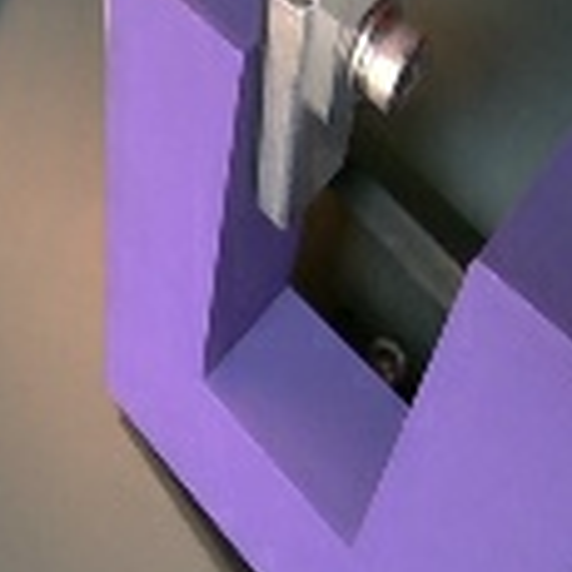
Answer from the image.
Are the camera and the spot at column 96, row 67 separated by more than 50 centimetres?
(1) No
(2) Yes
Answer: 1
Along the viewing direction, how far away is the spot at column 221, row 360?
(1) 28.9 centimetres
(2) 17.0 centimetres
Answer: 2
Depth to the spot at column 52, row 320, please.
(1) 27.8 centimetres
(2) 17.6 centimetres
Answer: 1
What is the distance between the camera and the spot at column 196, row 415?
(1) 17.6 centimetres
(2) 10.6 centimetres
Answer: 1
